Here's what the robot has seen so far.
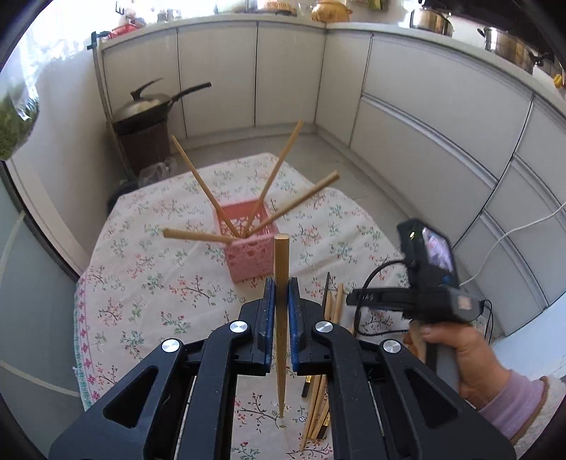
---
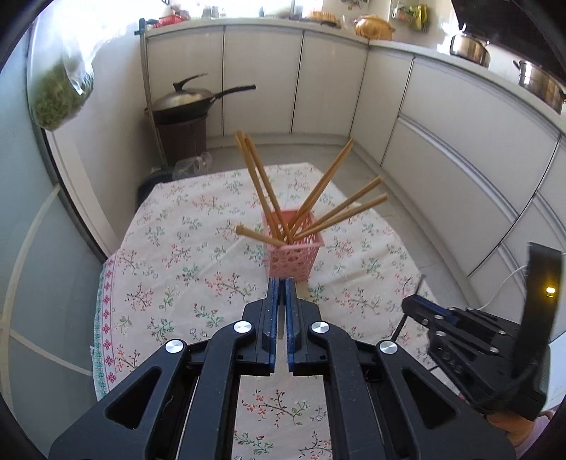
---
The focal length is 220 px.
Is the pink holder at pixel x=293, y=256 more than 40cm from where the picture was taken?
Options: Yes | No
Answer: No
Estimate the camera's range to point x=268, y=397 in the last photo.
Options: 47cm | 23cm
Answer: 23cm
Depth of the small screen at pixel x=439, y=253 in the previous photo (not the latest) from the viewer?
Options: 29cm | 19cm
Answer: 19cm
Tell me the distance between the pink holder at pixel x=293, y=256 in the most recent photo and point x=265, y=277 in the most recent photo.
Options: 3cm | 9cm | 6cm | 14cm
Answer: 9cm
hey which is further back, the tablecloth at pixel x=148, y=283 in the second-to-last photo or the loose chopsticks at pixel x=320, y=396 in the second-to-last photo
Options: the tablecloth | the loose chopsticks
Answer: the tablecloth
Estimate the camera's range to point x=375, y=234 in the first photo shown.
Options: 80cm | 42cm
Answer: 42cm
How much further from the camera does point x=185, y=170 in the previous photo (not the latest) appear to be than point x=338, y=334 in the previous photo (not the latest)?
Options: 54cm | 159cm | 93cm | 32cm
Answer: 93cm
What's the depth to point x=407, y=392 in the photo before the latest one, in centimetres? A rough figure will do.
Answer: 4cm
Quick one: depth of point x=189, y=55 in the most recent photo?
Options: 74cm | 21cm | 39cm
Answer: 74cm
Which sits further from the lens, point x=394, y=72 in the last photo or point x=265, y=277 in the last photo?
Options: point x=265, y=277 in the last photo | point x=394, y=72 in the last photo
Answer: point x=394, y=72 in the last photo
